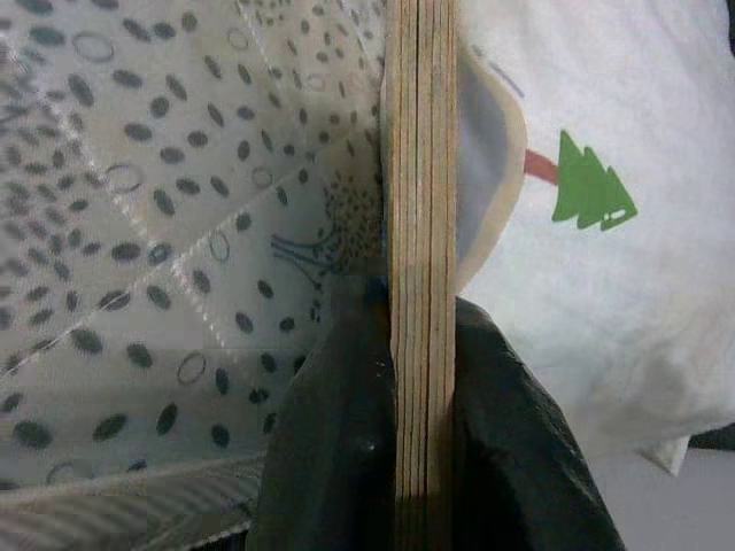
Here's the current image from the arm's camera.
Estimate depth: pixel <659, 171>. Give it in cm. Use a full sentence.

Looking through the camera, pixel <659, 171> is about 20.8 centimeters away.

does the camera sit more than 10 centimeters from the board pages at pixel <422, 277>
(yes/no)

no

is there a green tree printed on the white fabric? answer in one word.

yes

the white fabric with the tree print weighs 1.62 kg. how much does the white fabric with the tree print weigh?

1.62 kg

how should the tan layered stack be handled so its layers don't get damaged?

grip gently, don't bend it

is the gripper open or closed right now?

it's closed around the tan layered stack.

